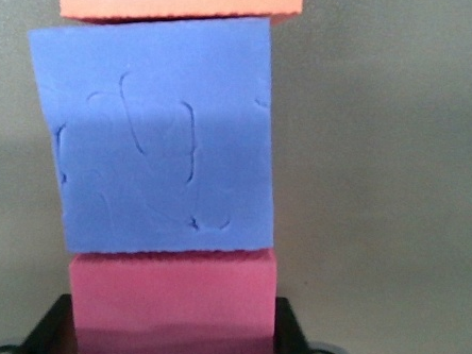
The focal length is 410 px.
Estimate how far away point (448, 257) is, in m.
0.177
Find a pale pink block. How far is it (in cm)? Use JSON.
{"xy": [177, 326], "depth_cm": 13.0}
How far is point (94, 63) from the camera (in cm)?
10.8
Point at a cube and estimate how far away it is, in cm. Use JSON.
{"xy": [157, 106], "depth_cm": 10.9}
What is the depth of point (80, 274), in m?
0.126
